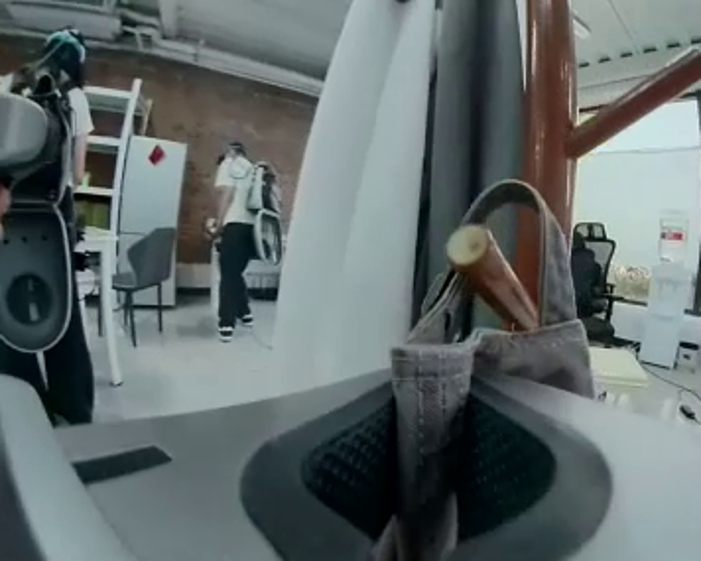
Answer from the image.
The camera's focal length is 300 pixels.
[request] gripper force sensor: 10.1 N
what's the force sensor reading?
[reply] the gripper force sensor reads 10.1 N.
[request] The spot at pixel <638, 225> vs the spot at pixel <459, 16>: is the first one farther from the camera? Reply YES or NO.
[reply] YES.
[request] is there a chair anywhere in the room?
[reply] yes, there is
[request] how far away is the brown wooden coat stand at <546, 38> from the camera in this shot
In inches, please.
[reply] 4.4 inches.
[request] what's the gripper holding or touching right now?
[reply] it has a piece of grey fabric with a strap handle between its dark pads.
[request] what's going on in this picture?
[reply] a close-up gripper view of a grey fabric item looped over a brown wooden peg, in a room with a brick wall and two people in the background.
